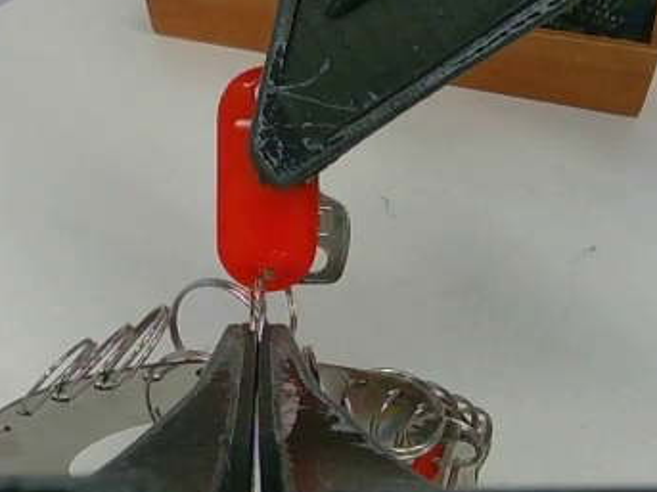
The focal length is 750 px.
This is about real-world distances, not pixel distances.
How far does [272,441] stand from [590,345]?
0.312m

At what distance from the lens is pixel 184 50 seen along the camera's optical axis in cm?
54.7

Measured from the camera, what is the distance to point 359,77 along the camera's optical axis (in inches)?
5.57

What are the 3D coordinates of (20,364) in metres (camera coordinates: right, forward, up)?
(-0.159, 0.374, -0.061)

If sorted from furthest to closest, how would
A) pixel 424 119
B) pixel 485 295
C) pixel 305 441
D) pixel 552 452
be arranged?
1. pixel 424 119
2. pixel 485 295
3. pixel 552 452
4. pixel 305 441

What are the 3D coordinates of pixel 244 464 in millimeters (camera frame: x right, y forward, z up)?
(-10, 85, -25)

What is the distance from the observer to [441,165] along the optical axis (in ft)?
1.493

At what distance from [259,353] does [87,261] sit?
1.042 ft

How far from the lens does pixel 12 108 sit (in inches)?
20.25

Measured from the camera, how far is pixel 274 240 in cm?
14.8

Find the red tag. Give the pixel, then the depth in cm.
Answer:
[263, 226], 14.8 cm

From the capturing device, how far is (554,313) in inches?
15.08

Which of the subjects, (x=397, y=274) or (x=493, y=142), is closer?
(x=397, y=274)

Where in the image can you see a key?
(330, 244)

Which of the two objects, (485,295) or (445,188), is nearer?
(485,295)

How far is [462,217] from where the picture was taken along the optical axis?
1.401 ft

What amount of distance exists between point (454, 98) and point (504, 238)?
0.123 m

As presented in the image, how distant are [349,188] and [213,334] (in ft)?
0.409

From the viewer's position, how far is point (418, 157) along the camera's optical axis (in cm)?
46.1
